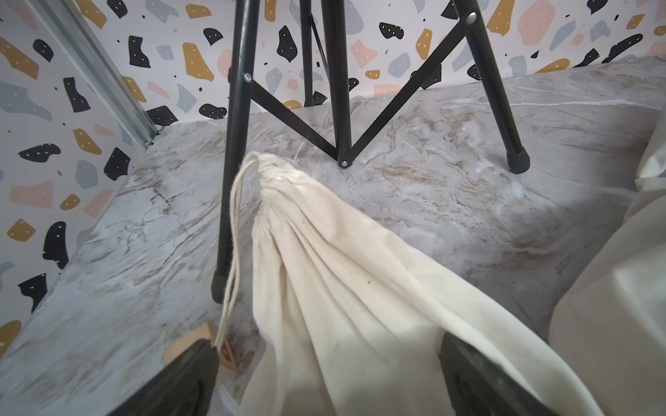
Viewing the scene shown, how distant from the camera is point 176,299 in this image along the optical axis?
0.21 meters

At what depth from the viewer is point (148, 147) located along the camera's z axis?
39.8cm

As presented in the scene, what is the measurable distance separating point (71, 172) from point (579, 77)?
30.85 inches

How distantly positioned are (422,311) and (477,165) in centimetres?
24.2

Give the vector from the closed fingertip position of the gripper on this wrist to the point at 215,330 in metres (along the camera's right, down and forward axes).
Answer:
(-0.081, 0.026, 0.072)

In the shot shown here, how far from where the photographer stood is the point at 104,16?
0.34m

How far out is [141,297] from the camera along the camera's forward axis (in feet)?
0.70

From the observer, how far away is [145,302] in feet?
0.69

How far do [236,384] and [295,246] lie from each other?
110 millimetres

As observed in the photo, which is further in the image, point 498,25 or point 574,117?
point 498,25

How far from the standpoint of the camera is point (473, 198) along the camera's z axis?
9.53 inches

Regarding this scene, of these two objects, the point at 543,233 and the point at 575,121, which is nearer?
the point at 543,233

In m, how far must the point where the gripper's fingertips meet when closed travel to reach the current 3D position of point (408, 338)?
0.03

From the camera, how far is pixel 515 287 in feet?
0.60

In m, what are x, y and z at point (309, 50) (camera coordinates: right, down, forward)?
(-0.027, -0.210, 0.315)

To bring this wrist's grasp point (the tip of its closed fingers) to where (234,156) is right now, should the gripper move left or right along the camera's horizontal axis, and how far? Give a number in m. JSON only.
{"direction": "left", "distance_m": 0.066}

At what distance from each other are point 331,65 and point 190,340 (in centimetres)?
23.8

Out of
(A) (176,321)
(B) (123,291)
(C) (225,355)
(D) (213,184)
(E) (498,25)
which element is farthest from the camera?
(E) (498,25)

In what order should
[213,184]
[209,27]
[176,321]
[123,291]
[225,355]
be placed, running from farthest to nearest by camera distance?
[209,27] → [213,184] → [123,291] → [176,321] → [225,355]

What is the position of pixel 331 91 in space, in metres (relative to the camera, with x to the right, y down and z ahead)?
(0.003, -0.117, 0.234)

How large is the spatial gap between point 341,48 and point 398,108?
73mm

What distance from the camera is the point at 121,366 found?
0.585 feet

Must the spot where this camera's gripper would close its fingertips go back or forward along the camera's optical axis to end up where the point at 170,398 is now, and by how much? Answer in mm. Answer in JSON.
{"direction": "back", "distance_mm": 27}

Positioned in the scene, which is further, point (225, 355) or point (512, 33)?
point (512, 33)

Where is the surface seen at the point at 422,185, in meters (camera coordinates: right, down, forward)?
(0.105, -0.032, 0.261)

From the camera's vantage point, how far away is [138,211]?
11.38 inches

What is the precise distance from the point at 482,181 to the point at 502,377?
23.5 cm
